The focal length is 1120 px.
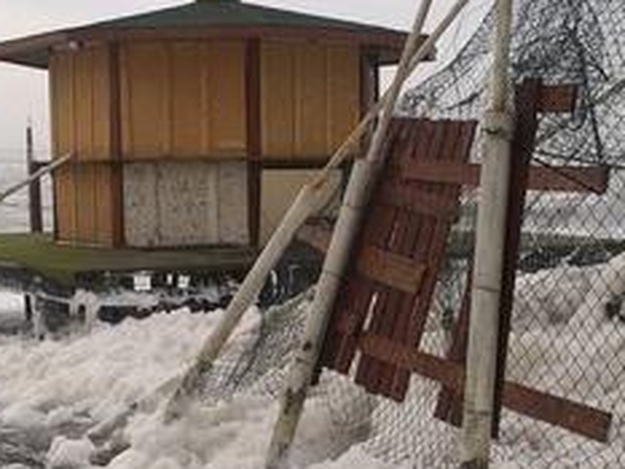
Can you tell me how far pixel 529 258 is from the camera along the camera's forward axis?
12860 millimetres

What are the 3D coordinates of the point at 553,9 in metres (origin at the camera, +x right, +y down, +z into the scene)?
(1.15, -1.07, 5.43)

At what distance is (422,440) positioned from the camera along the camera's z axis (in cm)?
701

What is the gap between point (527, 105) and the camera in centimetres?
496

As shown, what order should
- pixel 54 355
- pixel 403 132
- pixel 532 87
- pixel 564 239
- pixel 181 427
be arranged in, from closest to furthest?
pixel 532 87
pixel 403 132
pixel 181 427
pixel 54 355
pixel 564 239

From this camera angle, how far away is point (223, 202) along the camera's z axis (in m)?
13.7

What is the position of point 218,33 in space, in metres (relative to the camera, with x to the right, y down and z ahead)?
(-1.09, -2.33, 13.03)

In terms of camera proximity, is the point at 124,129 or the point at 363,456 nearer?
the point at 363,456

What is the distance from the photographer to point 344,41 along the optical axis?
1382 cm

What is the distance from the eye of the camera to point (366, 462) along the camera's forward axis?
6764 mm

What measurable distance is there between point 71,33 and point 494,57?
9423mm

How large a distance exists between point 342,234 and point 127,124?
26.1 ft

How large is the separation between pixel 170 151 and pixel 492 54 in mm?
8382

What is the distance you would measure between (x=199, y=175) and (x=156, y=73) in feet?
4.35

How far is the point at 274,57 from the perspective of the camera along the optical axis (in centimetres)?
1370

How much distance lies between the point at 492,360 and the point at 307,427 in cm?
256

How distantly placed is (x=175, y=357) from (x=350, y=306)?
13.8ft

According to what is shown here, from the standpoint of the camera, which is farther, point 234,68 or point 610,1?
point 234,68

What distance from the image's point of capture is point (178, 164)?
13660 millimetres

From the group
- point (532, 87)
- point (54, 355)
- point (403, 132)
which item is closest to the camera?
point (532, 87)

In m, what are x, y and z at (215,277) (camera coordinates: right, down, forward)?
(-1.09, 0.49, 12.62)

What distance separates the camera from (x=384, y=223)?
6.08m

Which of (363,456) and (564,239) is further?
(564,239)
